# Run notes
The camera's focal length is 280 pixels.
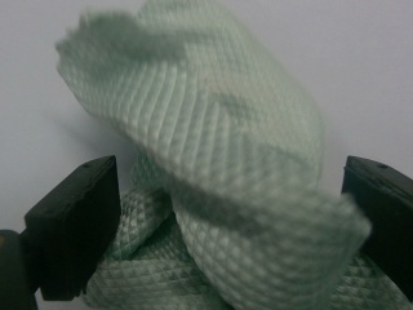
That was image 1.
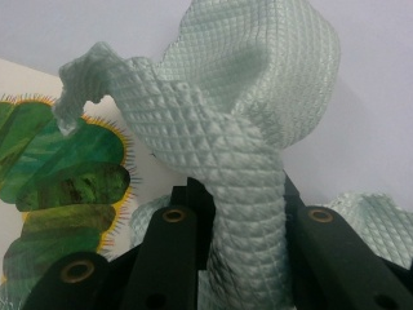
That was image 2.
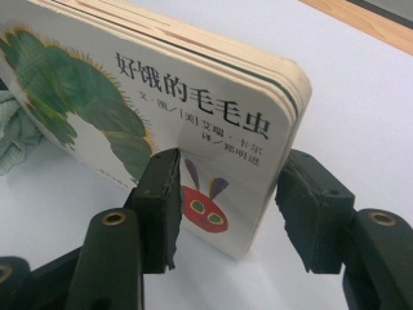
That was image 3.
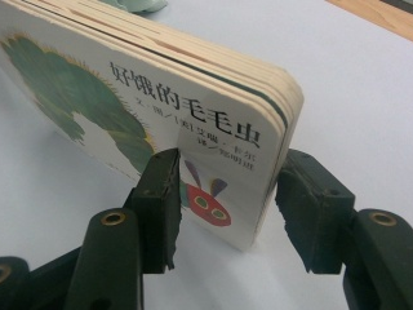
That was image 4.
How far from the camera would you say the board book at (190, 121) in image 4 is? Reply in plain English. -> It's roughly 83 mm from the lens.
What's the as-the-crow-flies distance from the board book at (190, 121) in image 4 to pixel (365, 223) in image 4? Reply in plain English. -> Just about 52 mm.
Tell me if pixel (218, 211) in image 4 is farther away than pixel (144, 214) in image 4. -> Yes.
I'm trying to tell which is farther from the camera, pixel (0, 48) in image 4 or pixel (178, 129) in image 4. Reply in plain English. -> Pixel (0, 48) in image 4 is further.
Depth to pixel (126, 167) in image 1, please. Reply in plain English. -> 103 mm.
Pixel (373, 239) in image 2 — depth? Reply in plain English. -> I'd estimate 95 mm.
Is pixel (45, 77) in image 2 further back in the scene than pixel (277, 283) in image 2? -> Yes.
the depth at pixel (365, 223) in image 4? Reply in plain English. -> The camera is 67 mm from pixel (365, 223) in image 4.
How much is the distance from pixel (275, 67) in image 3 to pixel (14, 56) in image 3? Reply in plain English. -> approx 139 mm
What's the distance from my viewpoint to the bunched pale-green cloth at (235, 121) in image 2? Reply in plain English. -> I'd estimate 68 mm.
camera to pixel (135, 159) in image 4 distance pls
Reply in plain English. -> 163 mm, roughly.
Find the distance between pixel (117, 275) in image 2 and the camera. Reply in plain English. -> I'd estimate 62 mm.
